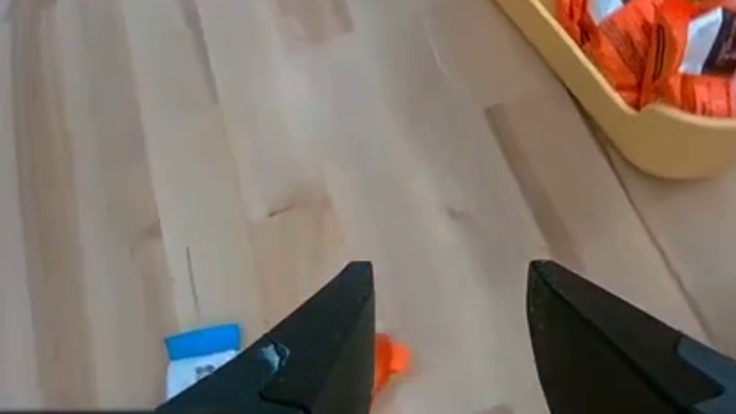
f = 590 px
(1) The spot at pixel (610, 83) is how far from the camera? Give it in centimetres. Leave out the unit.
Solution: 25.6
(2) The spot at pixel (137, 119) is how far from the camera? Give it in centimetres. Leave out the unit.
Solution: 34.4
(3) The spot at pixel (715, 171) is how far from the camera? Give it in centimetres. Leave out the unit.
Solution: 24.5
(4) The spot at pixel (592, 98) is how far from the camera? Give it in centimetres. Leave out the unit.
Solution: 25.5
(5) The spot at pixel (659, 157) is how far from the camera? Give it in centimetres. Leave out the unit.
Solution: 23.6
(6) The spot at pixel (110, 72) is how far from the camera? Give it in centimetres. Leave out the unit.
Solution: 36.3
(7) Find the distance between the spot at pixel (472, 299) and the camera. Give it in centimetres. Leave out the unit.
Solution: 26.3
